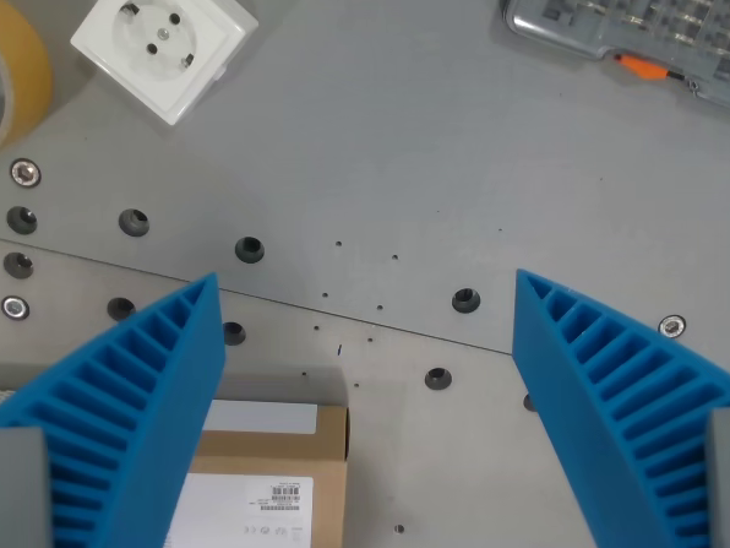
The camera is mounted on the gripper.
i need the depth for the white socket at 163,41
Answer in inches.
Estimated at 14.8 in.

What is the direct line distance between the spot at pixel 205,264 and the white socket at 163,41 in inches?
That's roughly 5.5 in.

How much distance separates the camera from the spot at pixel 401,98 in inches?
Around 16.5 in.

